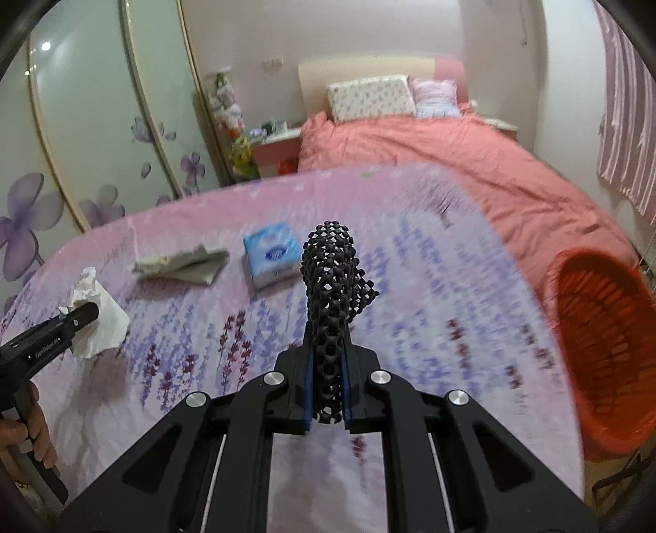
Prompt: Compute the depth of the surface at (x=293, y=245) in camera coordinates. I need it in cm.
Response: roughly 24.2 centimeters

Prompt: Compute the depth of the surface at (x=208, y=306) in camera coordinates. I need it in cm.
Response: roughly 22.8 centimeters

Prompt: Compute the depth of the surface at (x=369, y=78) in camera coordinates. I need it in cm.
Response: roughly 156.1 centimeters

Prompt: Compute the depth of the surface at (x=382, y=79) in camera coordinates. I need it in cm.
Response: roughly 152.8 centimeters

